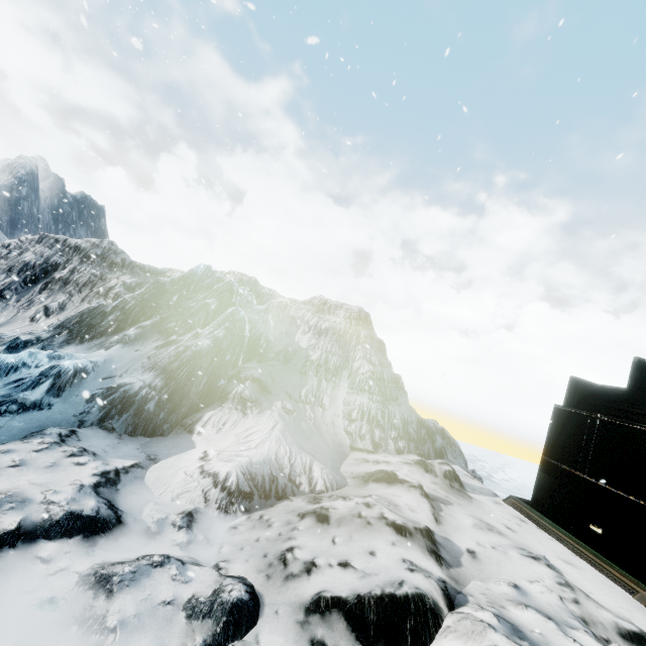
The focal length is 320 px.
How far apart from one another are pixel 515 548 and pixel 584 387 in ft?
18.2

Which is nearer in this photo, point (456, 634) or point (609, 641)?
point (456, 634)

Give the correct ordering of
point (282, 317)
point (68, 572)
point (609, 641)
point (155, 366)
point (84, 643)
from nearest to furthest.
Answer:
point (84, 643), point (68, 572), point (609, 641), point (155, 366), point (282, 317)

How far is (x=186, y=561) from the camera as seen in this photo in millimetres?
4324

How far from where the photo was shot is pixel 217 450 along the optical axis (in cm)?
734

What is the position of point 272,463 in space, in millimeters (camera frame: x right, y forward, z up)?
(-1111, 7039, -3069)

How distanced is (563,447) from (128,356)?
472 inches

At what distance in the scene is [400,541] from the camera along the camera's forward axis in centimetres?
490

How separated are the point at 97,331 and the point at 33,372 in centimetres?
310

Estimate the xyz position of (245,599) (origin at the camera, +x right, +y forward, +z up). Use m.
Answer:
(-0.90, 3.76, -3.22)

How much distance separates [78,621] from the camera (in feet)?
10.8

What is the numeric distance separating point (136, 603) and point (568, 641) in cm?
475

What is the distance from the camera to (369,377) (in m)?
11.7

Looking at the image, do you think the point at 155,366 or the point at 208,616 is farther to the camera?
the point at 155,366

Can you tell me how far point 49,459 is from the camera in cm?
541

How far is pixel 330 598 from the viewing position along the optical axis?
12.5ft

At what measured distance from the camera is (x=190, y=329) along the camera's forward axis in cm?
1112

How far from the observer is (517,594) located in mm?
4508

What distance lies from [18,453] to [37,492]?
131 centimetres

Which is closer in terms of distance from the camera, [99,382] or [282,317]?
[99,382]

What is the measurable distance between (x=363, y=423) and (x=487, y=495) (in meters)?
3.83

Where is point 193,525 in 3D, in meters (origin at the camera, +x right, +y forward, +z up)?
(-2.07, 5.16, -3.23)

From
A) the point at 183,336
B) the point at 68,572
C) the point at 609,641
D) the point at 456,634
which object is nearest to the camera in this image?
the point at 456,634
